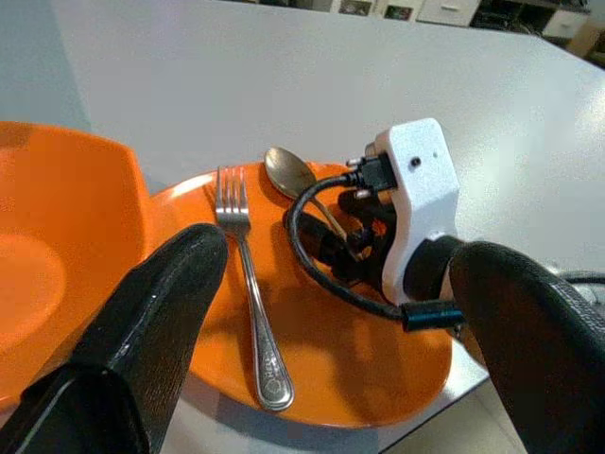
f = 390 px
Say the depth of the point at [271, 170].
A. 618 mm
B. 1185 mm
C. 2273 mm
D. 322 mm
D.
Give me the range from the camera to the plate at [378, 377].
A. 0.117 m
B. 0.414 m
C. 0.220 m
C.
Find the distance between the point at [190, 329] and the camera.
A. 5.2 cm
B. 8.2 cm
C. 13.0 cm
B.
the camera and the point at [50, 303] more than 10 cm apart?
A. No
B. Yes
B.
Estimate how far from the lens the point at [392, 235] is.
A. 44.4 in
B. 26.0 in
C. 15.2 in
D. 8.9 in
D.
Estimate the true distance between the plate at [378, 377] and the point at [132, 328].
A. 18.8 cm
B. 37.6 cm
A.
